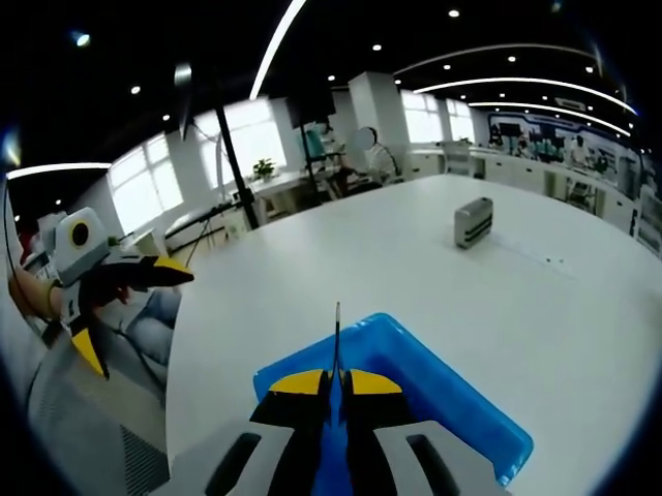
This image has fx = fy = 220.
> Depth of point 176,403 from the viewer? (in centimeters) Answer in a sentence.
The depth of point 176,403 is 16.6cm.
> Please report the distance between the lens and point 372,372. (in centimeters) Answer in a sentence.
The camera is separated from point 372,372 by 18.2cm.
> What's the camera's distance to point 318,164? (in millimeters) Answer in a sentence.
Point 318,164 sits 2043mm from the camera.
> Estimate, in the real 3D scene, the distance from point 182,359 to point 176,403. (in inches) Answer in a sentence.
The vector from point 182,359 to point 176,403 has a length of 3.0in.
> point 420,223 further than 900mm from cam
no
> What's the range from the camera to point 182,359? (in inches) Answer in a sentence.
The estimated depth of point 182,359 from the camera is 9.1in.
